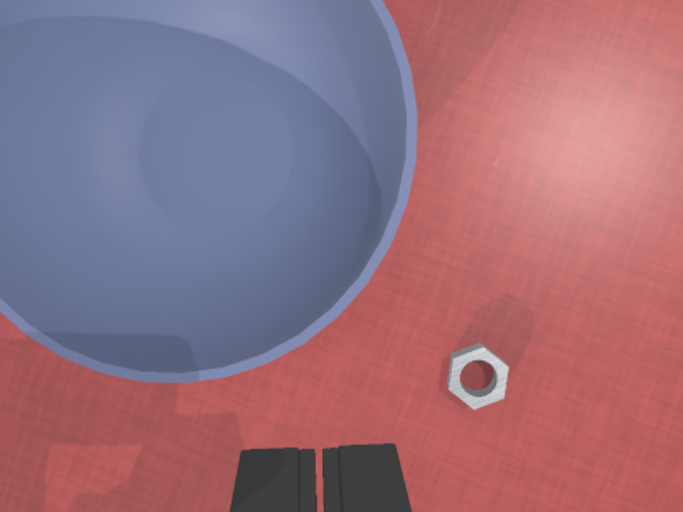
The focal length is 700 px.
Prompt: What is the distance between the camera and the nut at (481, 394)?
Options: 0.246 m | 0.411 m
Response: 0.246 m

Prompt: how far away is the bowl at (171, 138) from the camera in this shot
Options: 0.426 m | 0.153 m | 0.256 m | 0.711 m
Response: 0.256 m

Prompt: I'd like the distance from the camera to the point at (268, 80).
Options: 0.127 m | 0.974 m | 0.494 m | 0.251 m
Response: 0.251 m

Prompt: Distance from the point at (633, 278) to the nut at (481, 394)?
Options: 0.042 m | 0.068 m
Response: 0.068 m

